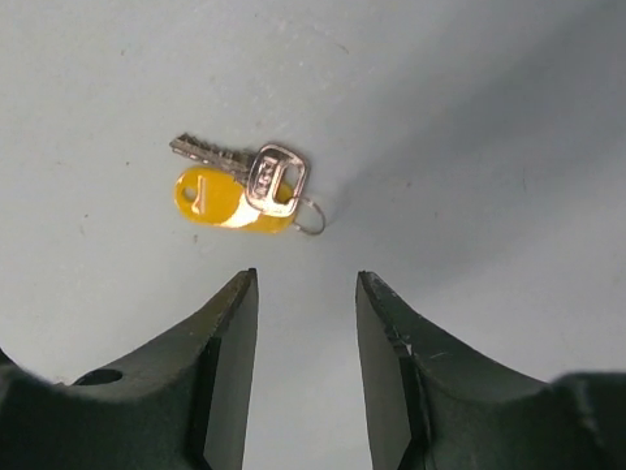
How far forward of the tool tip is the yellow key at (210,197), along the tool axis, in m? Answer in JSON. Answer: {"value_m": 0.053}
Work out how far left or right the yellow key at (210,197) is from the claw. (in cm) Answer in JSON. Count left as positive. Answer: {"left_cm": 3.8}
